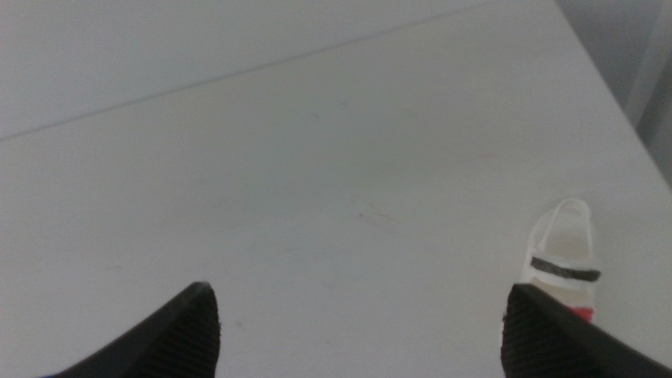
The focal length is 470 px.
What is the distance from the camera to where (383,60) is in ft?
1.665

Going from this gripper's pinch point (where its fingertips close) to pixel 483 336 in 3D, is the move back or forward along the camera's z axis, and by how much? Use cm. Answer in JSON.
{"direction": "forward", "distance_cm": 20.7}

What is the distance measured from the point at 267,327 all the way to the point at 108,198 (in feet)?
0.783

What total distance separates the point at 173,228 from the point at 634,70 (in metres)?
0.610

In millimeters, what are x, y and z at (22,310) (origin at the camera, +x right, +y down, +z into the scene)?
(-283, 110, 440)

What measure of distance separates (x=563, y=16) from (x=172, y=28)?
1.304 ft

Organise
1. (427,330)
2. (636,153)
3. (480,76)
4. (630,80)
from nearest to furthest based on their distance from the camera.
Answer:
1. (427,330)
2. (636,153)
3. (480,76)
4. (630,80)

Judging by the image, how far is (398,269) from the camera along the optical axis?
37.0cm

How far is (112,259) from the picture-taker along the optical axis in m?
0.448

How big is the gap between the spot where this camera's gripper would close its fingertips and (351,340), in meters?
0.241

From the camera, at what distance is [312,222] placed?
41.5 cm

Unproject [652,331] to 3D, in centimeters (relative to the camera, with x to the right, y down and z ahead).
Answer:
(20.6, 8.9, 30.1)

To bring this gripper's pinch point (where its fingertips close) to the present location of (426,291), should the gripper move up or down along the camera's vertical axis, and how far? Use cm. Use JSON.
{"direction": "down", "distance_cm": 4.2}

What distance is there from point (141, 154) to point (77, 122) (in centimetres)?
12.6

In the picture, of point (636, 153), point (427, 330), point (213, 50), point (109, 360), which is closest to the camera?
point (109, 360)

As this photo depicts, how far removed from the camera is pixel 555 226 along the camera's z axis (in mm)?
355

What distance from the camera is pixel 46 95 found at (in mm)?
544

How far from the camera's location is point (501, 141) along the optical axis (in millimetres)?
411

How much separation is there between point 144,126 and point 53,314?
221 mm

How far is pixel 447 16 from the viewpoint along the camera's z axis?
1.705ft

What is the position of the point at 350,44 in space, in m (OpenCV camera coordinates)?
(0.024, -0.166, 0.536)

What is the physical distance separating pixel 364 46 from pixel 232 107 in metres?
0.162

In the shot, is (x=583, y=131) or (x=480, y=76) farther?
(x=480, y=76)

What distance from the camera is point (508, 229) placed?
364mm

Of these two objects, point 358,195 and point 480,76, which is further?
point 480,76

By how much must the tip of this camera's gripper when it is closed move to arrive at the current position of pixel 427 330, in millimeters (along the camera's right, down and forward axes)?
(63, 67, 219)
